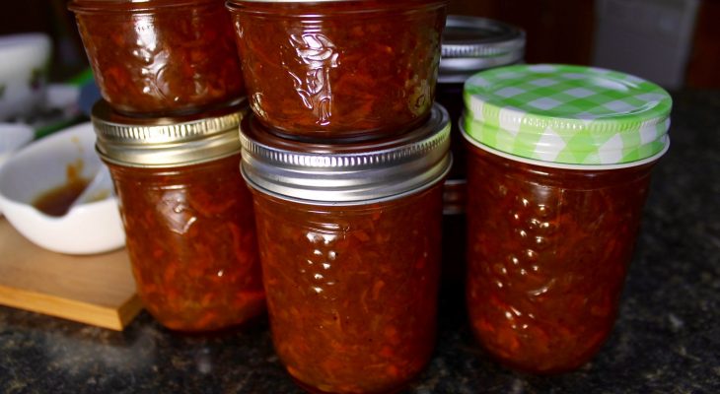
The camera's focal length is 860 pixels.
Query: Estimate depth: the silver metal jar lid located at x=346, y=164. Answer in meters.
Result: It's 0.29 m away.
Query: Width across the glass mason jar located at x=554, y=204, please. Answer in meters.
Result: 0.06 m or so.
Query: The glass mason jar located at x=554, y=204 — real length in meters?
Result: 0.11 m.
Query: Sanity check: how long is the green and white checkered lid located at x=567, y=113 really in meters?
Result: Looks like 0.07 m.
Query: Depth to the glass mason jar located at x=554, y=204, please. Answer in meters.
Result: It's roughly 0.31 m from the lens.
